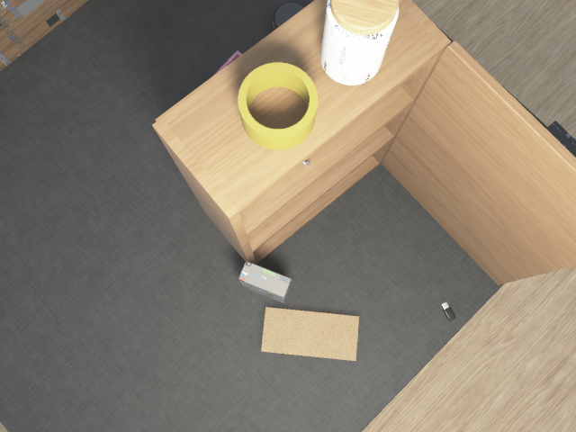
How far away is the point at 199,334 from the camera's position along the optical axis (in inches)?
47.26

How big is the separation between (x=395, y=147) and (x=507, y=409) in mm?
1072

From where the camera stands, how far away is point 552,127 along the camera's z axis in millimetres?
1237

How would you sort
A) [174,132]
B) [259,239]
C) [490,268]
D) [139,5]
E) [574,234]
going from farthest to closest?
[139,5]
[490,268]
[259,239]
[574,234]
[174,132]

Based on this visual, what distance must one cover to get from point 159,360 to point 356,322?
41.0cm

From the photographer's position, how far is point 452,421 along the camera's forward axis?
1.775m

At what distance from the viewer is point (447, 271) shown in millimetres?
1232

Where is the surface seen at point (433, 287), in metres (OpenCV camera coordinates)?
(0.306, 0.151, 1.225)

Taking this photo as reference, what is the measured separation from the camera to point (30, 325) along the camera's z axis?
1.201 meters

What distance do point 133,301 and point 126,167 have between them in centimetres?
29.3

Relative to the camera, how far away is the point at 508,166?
855 millimetres

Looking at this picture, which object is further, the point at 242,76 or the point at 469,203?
the point at 469,203

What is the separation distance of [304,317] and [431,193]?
0.359 m

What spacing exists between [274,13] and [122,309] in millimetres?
733

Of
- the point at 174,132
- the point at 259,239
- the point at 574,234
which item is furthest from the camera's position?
the point at 259,239

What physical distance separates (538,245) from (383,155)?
1.234ft

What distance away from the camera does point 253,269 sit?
1.055 m

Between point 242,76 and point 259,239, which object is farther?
point 259,239

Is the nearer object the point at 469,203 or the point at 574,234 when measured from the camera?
the point at 574,234

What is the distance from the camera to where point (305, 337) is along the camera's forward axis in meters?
1.180

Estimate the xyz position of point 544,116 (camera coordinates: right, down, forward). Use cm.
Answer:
(87.3, -33.9, 198.3)

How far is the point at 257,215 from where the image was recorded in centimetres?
89.0

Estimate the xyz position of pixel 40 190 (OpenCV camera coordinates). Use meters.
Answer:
(-0.537, -0.056, 1.261)
